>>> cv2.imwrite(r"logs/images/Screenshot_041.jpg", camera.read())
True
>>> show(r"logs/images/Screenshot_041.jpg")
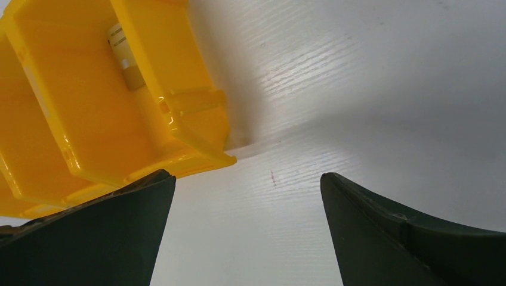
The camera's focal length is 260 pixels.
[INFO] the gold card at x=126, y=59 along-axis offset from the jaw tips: 5.6 inches
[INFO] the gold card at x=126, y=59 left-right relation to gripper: Left
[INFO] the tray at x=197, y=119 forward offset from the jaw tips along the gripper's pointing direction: 1.8 inches
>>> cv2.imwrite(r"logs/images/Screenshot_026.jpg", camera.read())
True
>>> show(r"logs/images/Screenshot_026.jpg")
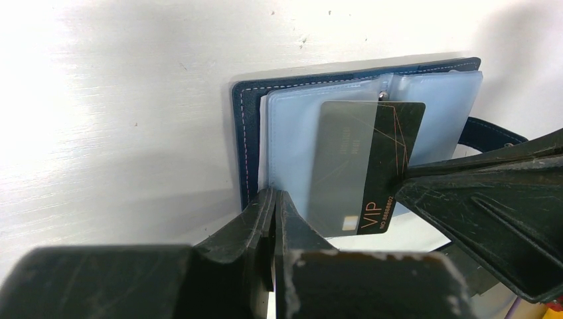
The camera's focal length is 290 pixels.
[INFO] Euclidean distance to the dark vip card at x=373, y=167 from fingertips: 2.1 inches
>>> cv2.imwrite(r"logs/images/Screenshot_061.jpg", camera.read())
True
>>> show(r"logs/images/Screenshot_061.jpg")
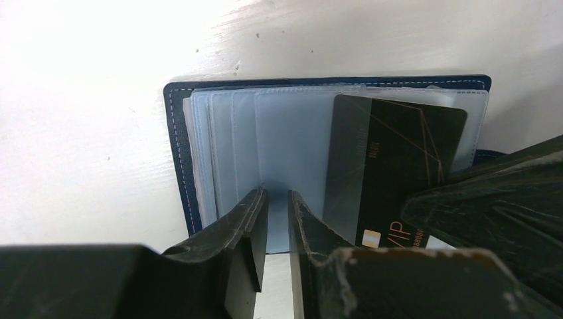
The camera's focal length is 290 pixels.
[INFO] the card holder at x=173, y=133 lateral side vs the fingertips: Left
